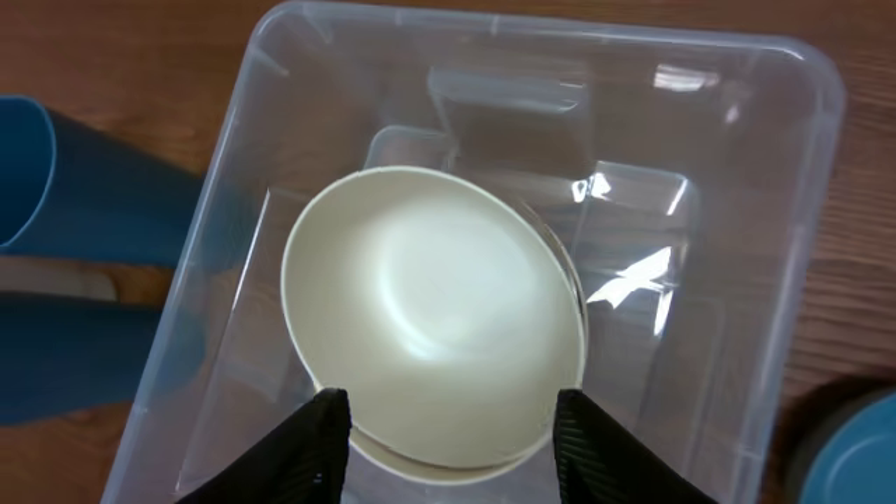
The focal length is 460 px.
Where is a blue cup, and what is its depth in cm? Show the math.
Position in the image: (98, 202)
Opposite edges: (92, 260), (101, 133)
Size in pixels = √((101 − 92)² + (260 − 133)²) = 127 px
Physical size ≈ 7.8 cm
Distance from the camera = focal length × physical size ÷ size in pixels = 460 × 7.8 ÷ 127 = 28.3 cm
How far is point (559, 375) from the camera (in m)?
0.21
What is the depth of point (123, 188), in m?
0.27
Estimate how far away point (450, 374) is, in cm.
25.3
